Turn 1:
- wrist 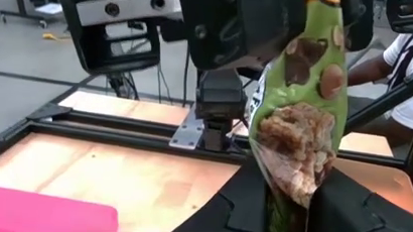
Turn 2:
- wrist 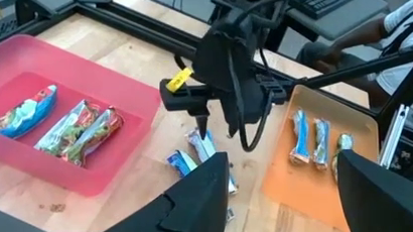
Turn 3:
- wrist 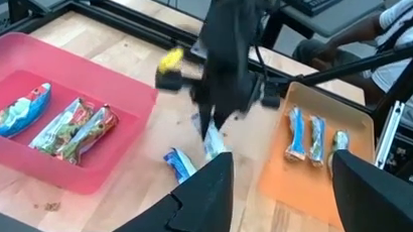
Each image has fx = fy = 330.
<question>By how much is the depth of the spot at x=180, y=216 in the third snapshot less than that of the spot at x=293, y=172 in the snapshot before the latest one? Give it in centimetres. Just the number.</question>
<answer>50.5</answer>
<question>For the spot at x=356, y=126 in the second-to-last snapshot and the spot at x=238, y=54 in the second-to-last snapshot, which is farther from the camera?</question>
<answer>spot at x=356, y=126 in the second-to-last snapshot</answer>
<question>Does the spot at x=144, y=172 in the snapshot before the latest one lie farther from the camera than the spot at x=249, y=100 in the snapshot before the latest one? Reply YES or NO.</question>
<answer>YES.</answer>
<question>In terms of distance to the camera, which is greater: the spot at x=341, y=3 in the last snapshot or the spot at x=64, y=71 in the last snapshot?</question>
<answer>spot at x=341, y=3 in the last snapshot</answer>
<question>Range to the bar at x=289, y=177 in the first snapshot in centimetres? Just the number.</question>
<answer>7.8</answer>
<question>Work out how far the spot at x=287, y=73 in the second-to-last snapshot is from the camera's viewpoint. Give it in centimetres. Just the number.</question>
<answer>79.0</answer>
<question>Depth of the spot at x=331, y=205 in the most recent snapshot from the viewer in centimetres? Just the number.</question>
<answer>53.6</answer>
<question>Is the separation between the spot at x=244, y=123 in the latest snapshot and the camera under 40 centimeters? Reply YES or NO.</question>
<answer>NO.</answer>
